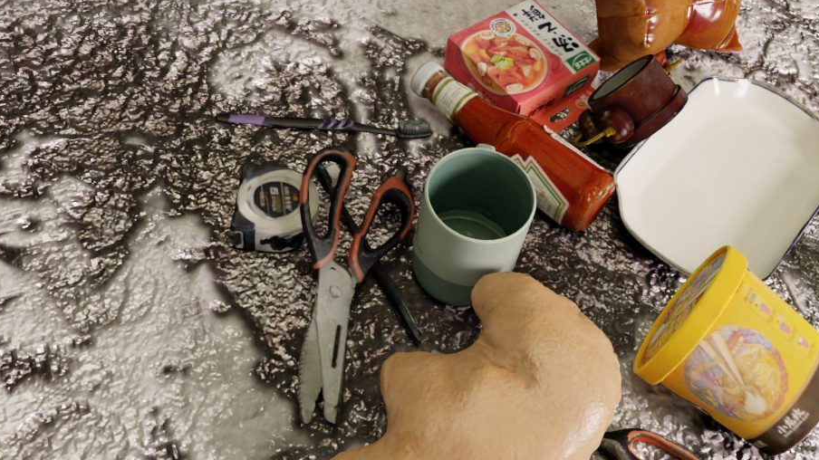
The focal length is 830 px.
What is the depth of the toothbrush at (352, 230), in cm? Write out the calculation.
Opposite edges: (320, 165), (418, 346)
Physical span parallel to the image plane ≈ 16.4 cm
Span in the image = √((418 − 320)² + (346 − 165)²) = 206 px
Depth = focal length × physical span / span in the image = 830 × 16.4 / 206 = 66.1 cm
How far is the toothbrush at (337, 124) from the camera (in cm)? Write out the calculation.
Opposite edges: (215, 120), (430, 127)
Physical span parallel to the image plane ≈ 18.9 cm
Span in the image = √((430 − 215)² + (127 − 120)²) = 215 px
Depth = focal length × physical span / span in the image = 830 × 18.9 / 215 = 73.0 cm
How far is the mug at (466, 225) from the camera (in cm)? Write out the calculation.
Opposite edges: (467, 147), (467, 305)
Physical span parallel to the image plane ≈ 12.2 cm
Span in the image = 305 − 147 = 158 px
Depth = focal length × physical span / span in the image = 830 × 12.2 / 158 = 64.1 cm
